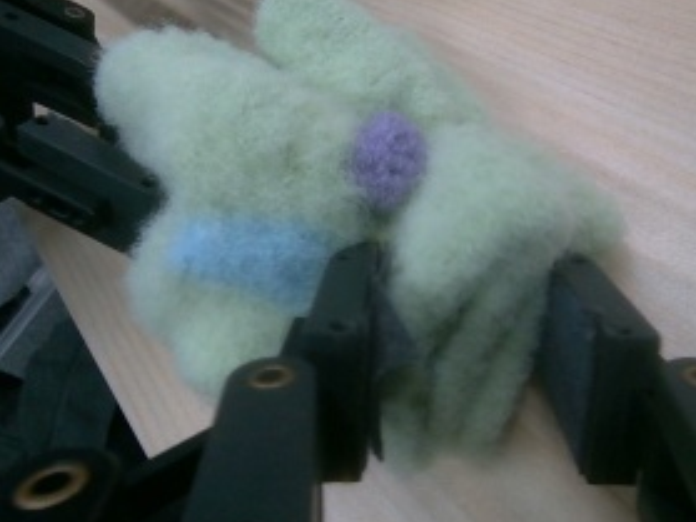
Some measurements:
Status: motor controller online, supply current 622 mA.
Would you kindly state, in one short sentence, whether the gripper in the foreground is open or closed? The gripper is open.
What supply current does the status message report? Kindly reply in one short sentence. The reported supply current is 622 mA.
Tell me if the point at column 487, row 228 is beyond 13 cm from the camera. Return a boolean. False
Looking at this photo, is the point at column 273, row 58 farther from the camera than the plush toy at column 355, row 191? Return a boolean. True
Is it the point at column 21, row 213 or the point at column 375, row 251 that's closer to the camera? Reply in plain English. Looking at the point at column 21, row 213 and the point at column 375, row 251, the camera sits closer to the point at column 375, row 251.
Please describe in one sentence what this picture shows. The picture shows a fuzzy, pale green object with purple and blue patches on a light wooden surface, with black gripper parts around it.
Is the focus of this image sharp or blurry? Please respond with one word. Blurry.
